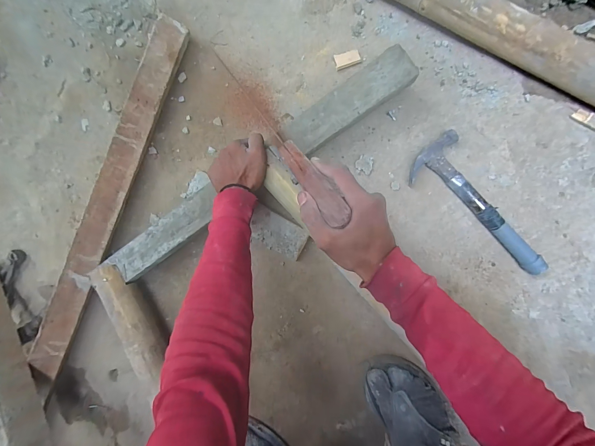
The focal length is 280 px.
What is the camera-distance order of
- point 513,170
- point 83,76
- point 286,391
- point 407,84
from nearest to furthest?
point 407,84
point 513,170
point 286,391
point 83,76

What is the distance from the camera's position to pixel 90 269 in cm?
56.9

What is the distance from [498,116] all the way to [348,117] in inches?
10.40

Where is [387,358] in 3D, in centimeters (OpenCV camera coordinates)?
(15.9, 24.0, 49.8)

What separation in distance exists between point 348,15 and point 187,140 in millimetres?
394

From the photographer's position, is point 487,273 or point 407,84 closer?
point 407,84

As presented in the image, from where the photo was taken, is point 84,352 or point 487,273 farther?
point 84,352

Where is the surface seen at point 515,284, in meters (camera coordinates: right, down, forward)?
(0.372, 0.106, 0.484)

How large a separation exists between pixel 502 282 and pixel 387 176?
268 mm

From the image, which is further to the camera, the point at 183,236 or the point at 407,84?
the point at 183,236

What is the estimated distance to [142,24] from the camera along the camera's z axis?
0.595 meters

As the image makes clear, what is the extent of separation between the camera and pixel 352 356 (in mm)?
523

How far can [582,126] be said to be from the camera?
46.7 centimetres

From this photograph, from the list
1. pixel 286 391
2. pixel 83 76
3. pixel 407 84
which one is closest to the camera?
pixel 407 84

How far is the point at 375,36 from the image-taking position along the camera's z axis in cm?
52.5

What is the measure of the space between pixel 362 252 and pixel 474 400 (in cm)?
16.7

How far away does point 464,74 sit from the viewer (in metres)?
0.498

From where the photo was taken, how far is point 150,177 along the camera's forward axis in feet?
1.945

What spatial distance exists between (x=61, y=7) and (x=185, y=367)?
82.2 cm

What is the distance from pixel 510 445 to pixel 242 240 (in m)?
0.339

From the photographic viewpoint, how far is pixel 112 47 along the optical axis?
0.600 m

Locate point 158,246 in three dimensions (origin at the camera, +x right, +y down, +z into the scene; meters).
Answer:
(-0.257, 0.044, 0.523)

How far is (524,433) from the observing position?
9.42 inches
